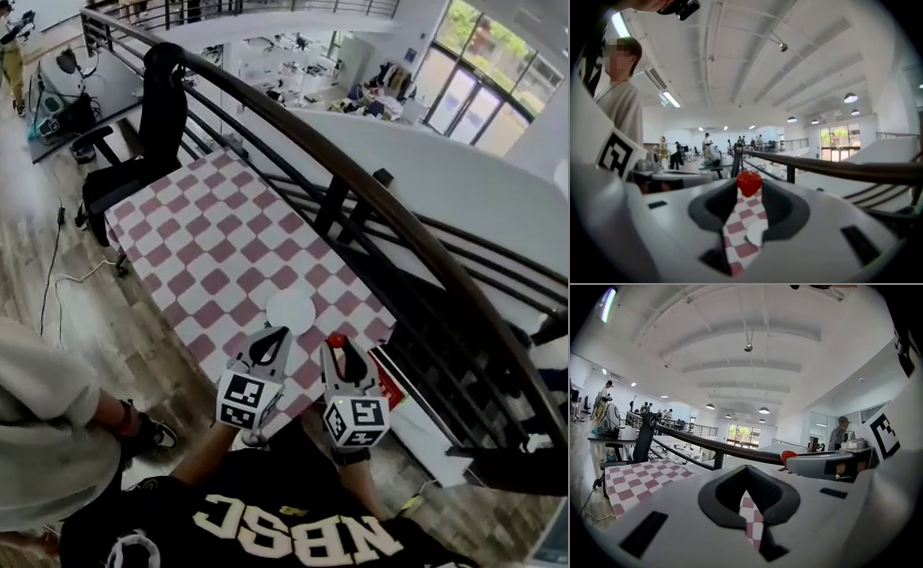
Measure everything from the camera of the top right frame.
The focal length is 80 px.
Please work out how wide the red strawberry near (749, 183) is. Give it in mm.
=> roughly 25mm
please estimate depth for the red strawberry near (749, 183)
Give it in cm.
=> Roughly 8.0cm.
